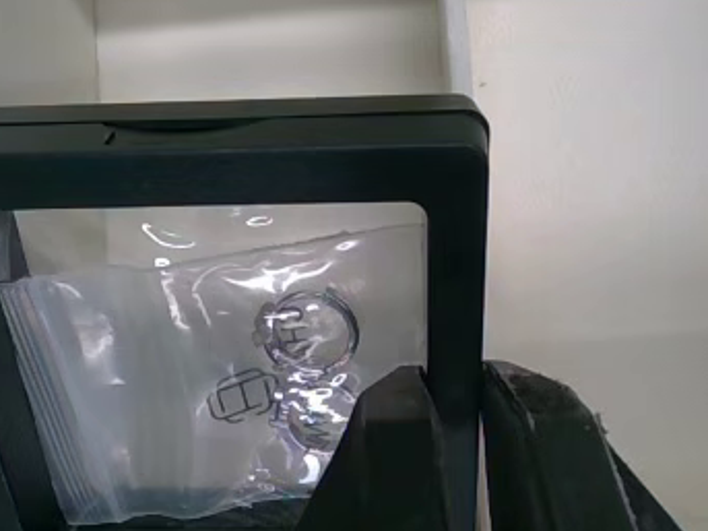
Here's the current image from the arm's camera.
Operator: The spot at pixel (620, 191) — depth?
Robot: approx. 175mm
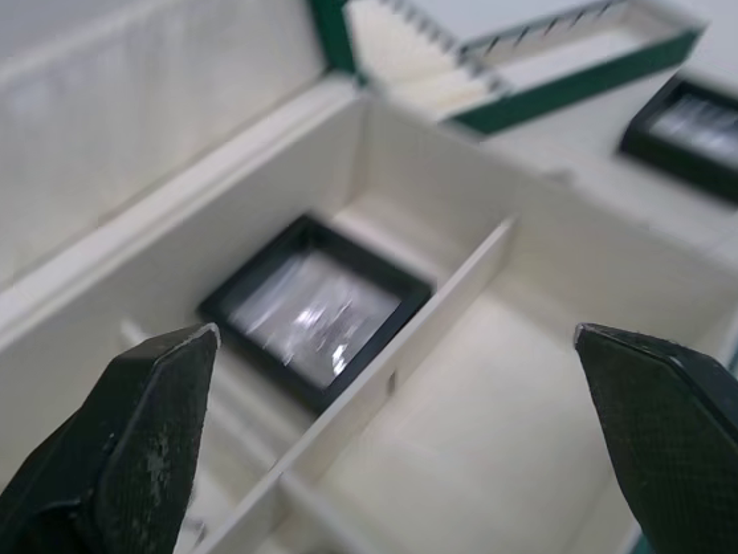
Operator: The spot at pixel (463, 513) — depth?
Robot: approx. 178mm
